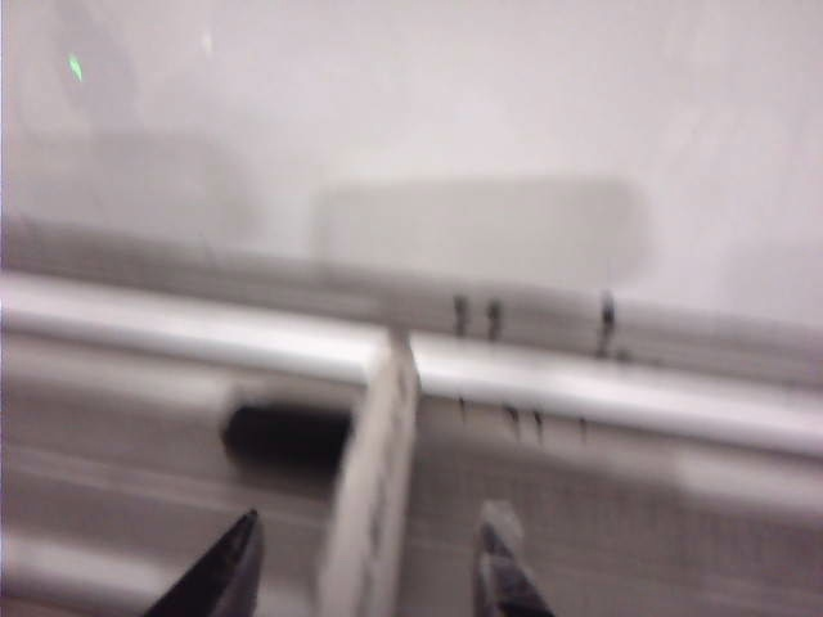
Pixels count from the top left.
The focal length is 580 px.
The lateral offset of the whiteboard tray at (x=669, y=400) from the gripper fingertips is 7 cm right.
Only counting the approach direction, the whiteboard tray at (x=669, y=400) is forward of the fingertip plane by 5 cm.
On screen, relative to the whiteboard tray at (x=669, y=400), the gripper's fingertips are lower.
